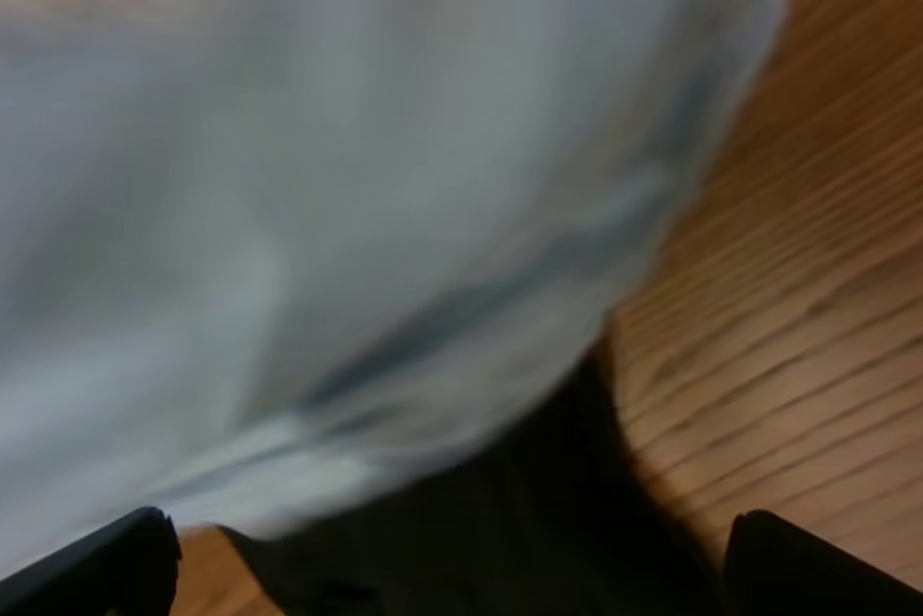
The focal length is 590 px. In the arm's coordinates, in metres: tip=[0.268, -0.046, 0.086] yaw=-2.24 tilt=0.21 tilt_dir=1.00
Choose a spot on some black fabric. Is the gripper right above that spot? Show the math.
Black fabric: at (522, 556)
Where the gripper would land: (519, 304)
Gap right in the picture ~ 0.007 m
Gap up in the picture ~ -0.099 m
Picture right, in the arm's axes = (cos(yaw), sin(yaw)) = (cos(-2.24), sin(-2.24)) = (-0.620, -0.784)
Picture up, in the arm's axes = (-sin(yaw), cos(yaw)) = (0.784, -0.620)
Move = gap right * picture right + gap up * picture up = 0.007 * (-0.620, -0.784) + (-0.099) * (0.784, -0.620) = (-0.082, 0.056) m
Goal = tip + move = (0.268, -0.046) + (-0.082, 0.056) = (0.186, 0.010) m
Length of the move = sqrt((-0.082)**2 + 0.056**2) = 0.099 m
Lined up (within 0.02 m)? 0.099 >= 0.02, so no
